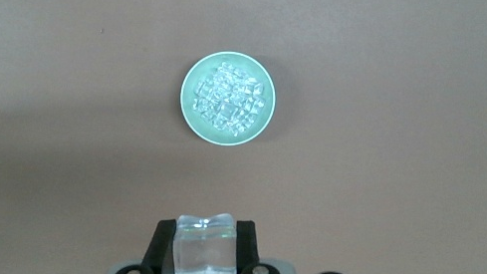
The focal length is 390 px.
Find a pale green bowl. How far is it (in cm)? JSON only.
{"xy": [205, 67], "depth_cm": 56.8}
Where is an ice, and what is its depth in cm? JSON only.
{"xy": [203, 239], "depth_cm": 14.5}
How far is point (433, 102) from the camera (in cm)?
59.6
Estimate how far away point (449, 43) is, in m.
0.585
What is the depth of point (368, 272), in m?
0.631
